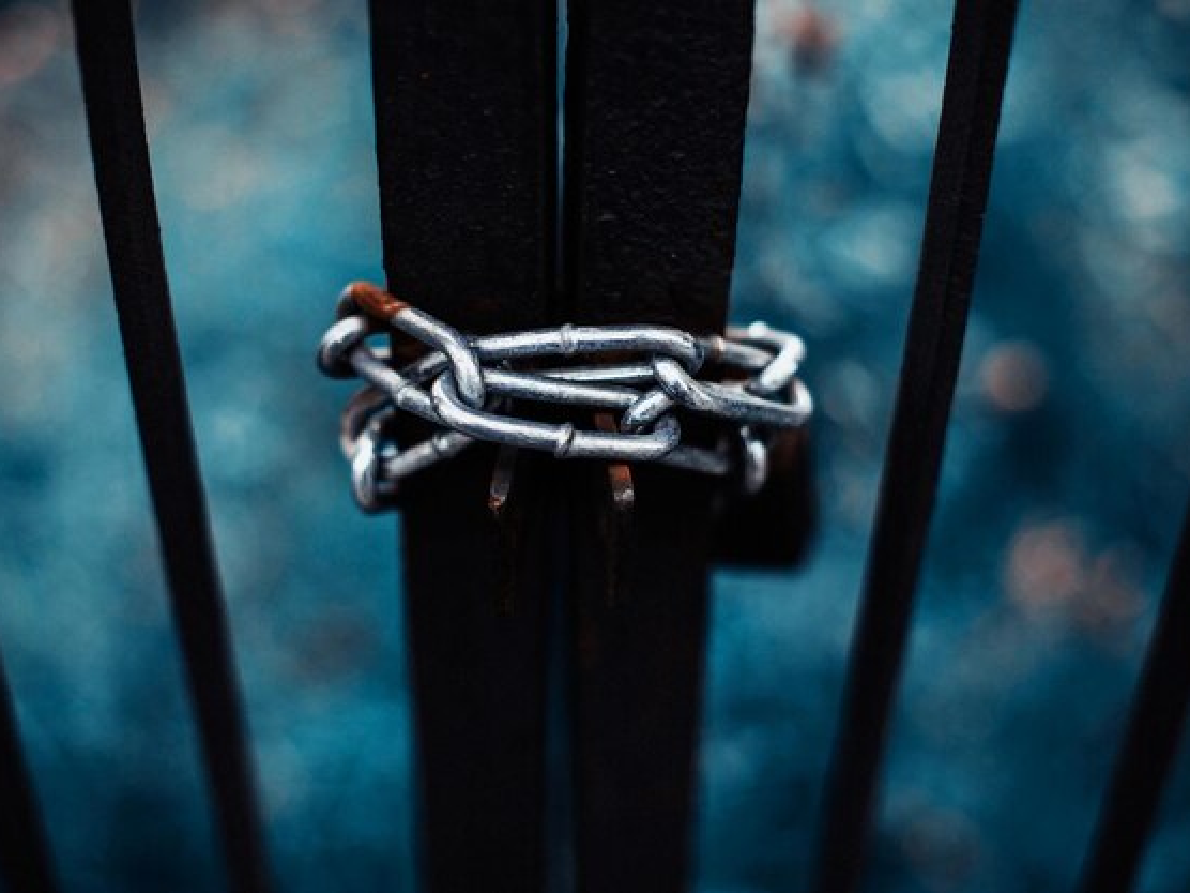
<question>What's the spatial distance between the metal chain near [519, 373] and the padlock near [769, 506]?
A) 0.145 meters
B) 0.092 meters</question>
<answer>A</answer>
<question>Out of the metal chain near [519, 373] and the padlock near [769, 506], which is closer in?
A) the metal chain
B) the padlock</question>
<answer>A</answer>
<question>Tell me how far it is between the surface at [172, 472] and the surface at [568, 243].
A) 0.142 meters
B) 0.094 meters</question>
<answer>A</answer>
